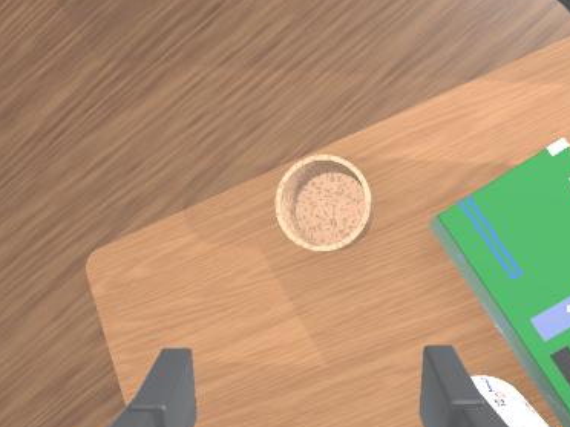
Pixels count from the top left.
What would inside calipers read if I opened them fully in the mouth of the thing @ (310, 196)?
0.061 meters.
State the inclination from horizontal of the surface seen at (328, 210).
0 degrees.
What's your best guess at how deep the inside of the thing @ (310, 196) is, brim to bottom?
0.048 meters.
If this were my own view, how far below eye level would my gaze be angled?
74 degrees.
